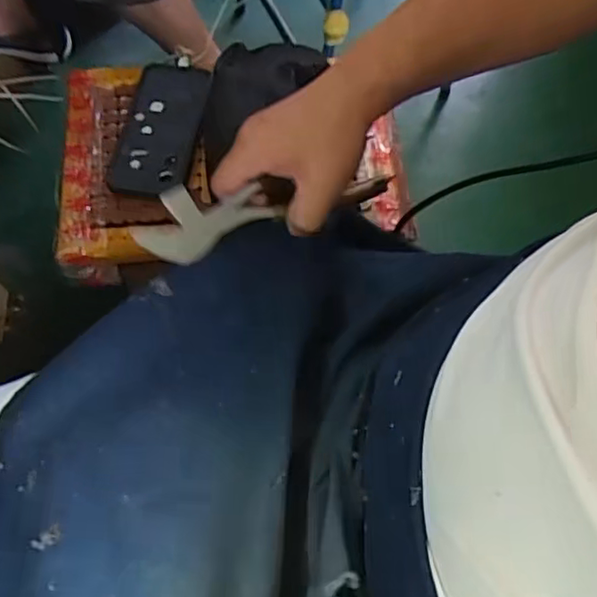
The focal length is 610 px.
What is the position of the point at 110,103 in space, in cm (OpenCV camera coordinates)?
(-20.6, -20.9, 68.8)

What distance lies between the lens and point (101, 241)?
619 millimetres

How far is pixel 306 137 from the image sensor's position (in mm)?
408

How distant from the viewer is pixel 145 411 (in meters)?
0.406

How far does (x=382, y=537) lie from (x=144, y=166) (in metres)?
0.475

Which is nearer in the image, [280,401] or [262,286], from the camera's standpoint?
[280,401]

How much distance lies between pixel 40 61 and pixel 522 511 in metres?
1.280

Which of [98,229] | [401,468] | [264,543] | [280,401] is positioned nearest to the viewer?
[401,468]

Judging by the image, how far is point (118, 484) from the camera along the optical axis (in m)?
0.385

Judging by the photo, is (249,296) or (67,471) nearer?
(67,471)

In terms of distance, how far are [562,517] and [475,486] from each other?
1.57 inches

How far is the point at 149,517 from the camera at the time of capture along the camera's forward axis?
375 mm

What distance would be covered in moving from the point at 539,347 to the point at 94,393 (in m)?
0.296

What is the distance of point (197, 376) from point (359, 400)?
0.375 ft

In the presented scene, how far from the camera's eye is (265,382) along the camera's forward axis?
1.322 ft

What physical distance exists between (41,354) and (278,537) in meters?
0.867

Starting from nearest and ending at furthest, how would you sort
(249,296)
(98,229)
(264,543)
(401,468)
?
(401,468) < (264,543) < (249,296) < (98,229)

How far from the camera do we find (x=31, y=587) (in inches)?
15.07

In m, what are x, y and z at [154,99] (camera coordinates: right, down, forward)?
(-0.154, -0.210, 0.676)

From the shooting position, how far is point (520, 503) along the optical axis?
229 mm

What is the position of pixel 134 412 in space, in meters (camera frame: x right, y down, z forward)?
(-0.112, 0.078, 0.407)

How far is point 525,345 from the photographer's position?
0.265 metres

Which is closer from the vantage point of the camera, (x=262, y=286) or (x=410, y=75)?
(x=410, y=75)
